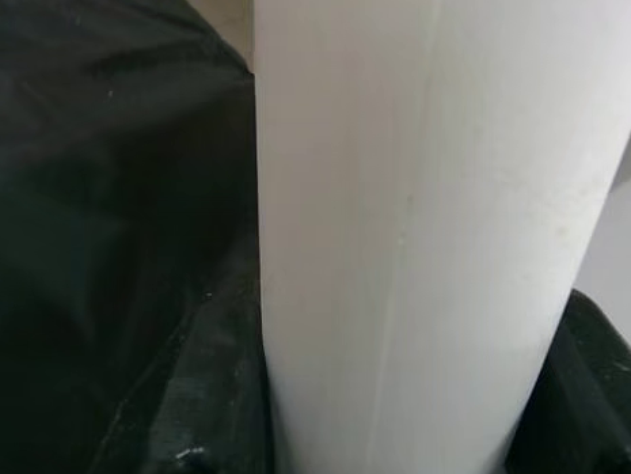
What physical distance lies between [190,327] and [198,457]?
0.02m

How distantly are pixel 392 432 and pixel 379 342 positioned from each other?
0.040 feet

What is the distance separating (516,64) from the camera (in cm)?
4.8

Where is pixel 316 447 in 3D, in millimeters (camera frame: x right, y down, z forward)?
(0, 25, 65)

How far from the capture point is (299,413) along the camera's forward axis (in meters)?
0.07

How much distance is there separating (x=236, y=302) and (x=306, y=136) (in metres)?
0.03

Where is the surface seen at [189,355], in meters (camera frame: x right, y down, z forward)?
(-0.015, 0.014, 0.065)

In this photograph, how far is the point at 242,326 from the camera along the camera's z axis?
0.07m

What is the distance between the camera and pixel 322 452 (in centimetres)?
6.5

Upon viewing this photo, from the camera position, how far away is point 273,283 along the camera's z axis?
0.06 metres

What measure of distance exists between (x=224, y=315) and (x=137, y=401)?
0.01 m

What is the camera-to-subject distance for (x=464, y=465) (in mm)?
66

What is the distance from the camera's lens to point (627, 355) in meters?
0.06

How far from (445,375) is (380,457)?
0.01m

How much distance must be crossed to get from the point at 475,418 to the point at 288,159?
0.118ft

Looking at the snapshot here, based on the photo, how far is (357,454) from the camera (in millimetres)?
63

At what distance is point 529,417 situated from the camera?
0.07 m

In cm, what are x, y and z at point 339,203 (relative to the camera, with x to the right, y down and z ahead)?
(0.2, -0.3, 5.4)
